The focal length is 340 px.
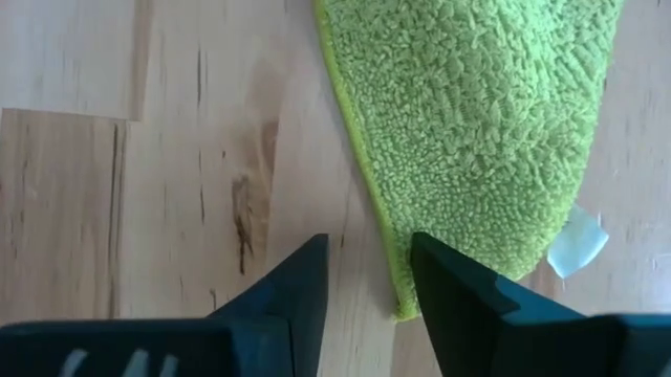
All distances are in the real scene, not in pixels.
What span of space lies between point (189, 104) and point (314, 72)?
4.2 centimetres

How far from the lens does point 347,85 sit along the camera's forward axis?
0.351 feet

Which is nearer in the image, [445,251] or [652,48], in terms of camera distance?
[445,251]

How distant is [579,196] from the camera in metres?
0.116

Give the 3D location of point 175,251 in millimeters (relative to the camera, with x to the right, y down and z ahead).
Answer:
(-53, 20, 110)

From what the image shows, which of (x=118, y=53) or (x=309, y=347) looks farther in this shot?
(x=118, y=53)

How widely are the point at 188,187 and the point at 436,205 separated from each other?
0.080m

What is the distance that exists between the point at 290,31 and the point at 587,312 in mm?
139

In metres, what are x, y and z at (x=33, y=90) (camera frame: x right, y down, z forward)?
(-0.098, -0.032, 0.109)

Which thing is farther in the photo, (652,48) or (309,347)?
(652,48)

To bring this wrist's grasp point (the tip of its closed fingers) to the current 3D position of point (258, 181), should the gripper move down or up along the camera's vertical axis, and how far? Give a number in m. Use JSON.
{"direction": "up", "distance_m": 0.021}

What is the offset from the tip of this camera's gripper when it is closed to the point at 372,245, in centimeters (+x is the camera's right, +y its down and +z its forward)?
(0.1, 0.0, 0.3)

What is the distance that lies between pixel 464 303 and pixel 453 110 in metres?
0.061

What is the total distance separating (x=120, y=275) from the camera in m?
0.109

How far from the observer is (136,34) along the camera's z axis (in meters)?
0.110

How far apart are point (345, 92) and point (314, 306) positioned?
6.5cm

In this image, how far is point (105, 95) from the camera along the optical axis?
0.359 ft

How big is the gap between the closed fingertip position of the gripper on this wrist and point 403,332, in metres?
0.031

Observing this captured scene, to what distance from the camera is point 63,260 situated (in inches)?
4.25

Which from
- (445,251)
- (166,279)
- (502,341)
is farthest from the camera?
(166,279)

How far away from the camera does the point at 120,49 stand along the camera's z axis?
110 mm

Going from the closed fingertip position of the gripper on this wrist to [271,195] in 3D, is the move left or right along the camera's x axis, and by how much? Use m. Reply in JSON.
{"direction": "left", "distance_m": 0.032}

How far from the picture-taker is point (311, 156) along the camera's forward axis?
0.112 m

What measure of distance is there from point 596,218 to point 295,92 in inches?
4.38

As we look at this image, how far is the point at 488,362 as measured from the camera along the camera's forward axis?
0.062m

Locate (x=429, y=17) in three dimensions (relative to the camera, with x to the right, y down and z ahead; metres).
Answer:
(0.028, -0.053, 0.103)

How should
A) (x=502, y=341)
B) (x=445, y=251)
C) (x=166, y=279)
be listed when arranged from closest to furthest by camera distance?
(x=502, y=341)
(x=445, y=251)
(x=166, y=279)
